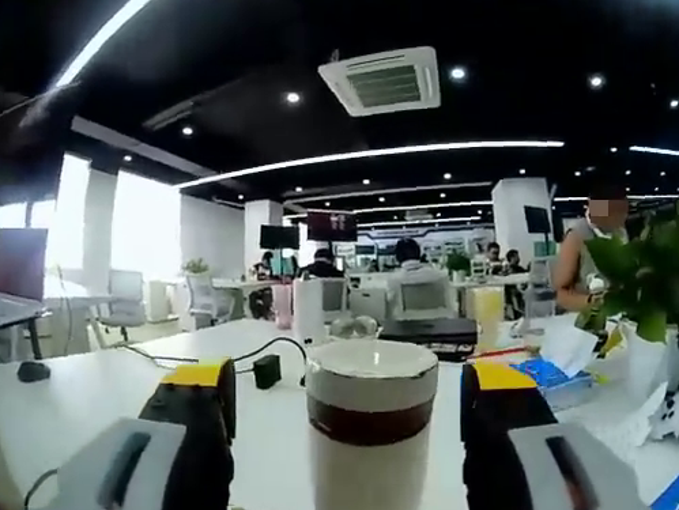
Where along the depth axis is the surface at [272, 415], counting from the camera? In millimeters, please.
Estimated at 437 mm.
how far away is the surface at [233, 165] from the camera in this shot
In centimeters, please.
It's 487.9 cm away.
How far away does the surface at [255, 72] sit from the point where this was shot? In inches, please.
The camera is 97.3 in from the surface at [255, 72].
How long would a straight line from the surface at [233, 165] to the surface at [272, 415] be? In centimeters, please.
My estimate is 518.3 cm.
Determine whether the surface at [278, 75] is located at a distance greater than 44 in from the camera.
yes
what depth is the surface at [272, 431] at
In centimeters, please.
It's 38.3 cm away.
